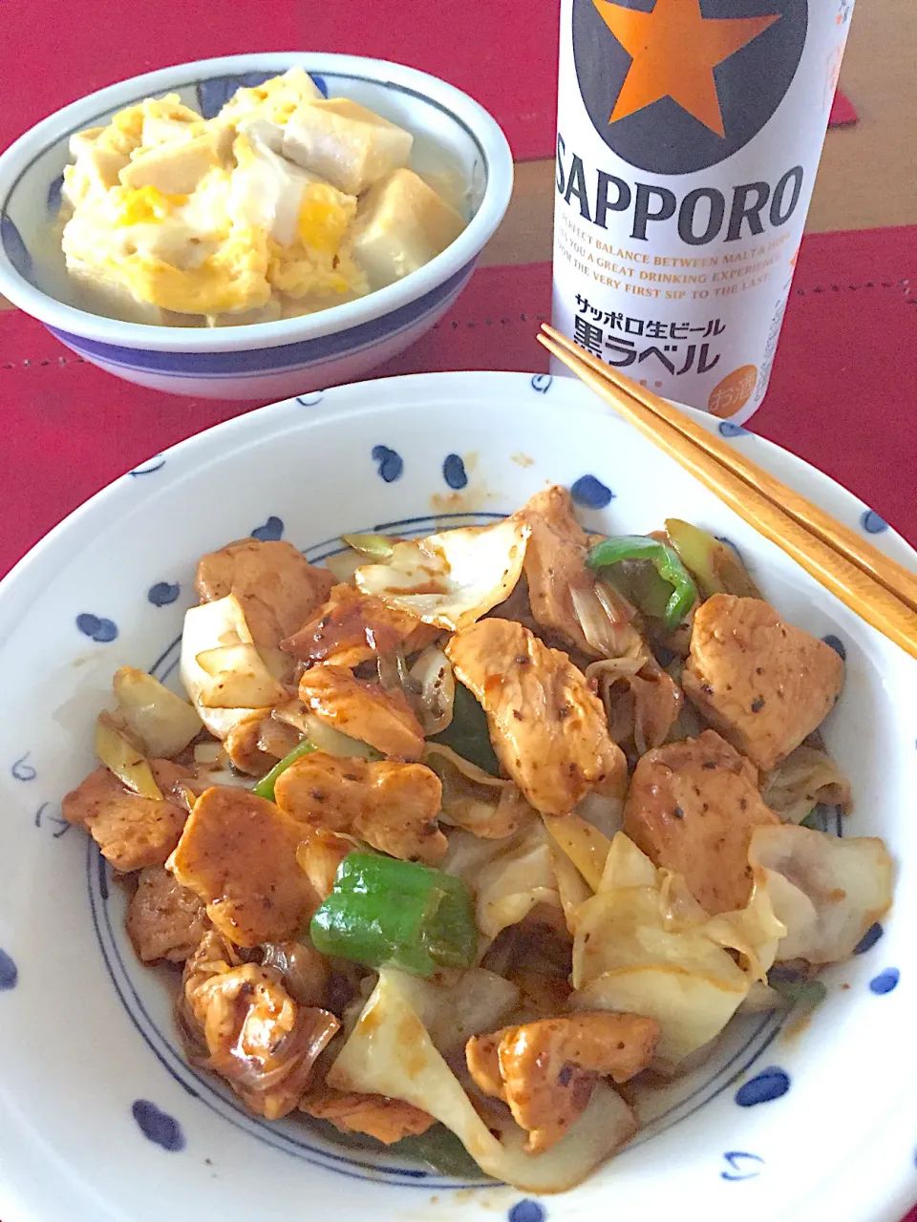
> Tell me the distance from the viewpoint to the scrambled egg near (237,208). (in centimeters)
42 centimeters.
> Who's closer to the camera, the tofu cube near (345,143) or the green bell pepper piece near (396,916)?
The green bell pepper piece.
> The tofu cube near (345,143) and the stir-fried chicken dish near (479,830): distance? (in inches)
9 inches.
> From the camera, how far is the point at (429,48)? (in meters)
0.59 meters.
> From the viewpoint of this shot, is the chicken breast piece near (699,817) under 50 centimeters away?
Yes.
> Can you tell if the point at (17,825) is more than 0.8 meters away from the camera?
No.
